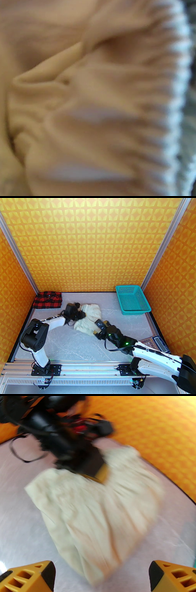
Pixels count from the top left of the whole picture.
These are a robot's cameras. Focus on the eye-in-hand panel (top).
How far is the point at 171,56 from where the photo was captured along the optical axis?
49mm

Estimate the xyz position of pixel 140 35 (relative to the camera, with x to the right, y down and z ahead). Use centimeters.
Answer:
(0.9, -1.4, 5.5)

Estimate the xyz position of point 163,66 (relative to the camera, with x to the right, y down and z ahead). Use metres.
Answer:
(0.013, -0.006, 0.050)

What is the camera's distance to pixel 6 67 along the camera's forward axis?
13.6 centimetres

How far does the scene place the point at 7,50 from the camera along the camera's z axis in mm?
138

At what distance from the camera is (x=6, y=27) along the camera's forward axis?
139mm

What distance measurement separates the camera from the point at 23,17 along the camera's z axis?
142mm

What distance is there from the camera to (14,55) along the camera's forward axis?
13.9 cm

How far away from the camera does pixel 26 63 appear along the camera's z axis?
0.462 ft

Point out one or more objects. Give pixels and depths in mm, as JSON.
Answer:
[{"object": "gathered waistband", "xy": [170, 100], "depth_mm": 49}]

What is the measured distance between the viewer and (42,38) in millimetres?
142
